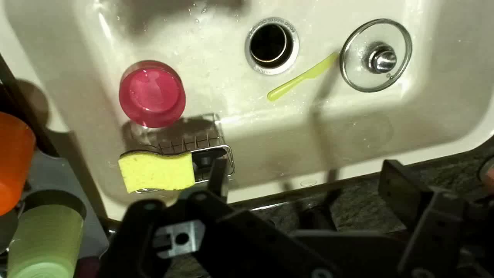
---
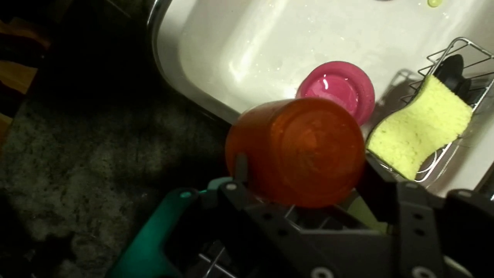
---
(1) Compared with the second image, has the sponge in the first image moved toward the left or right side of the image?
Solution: Left.
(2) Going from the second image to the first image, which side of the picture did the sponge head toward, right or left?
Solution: Left.
